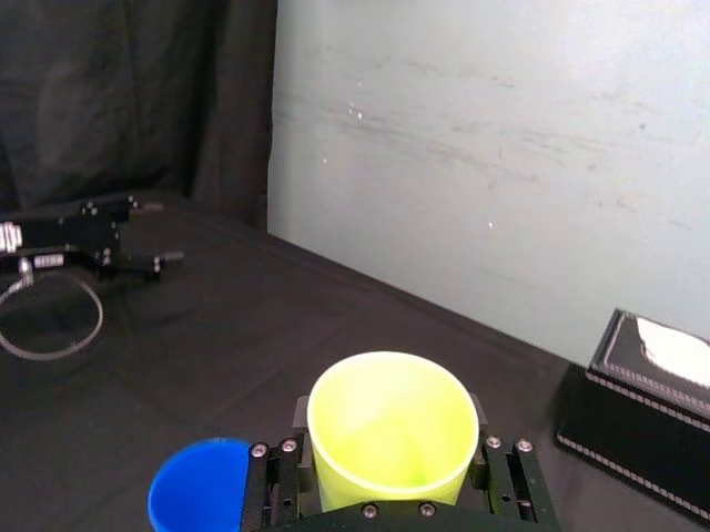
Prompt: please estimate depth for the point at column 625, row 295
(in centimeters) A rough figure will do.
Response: 68 cm

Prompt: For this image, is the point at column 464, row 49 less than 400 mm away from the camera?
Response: no

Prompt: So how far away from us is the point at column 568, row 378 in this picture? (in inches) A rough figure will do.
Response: 19 in

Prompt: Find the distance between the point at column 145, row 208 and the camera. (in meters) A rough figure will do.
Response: 0.46 m

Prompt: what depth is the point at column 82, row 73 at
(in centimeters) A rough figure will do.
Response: 71 cm

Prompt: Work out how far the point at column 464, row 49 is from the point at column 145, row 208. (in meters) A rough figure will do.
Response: 0.56 m

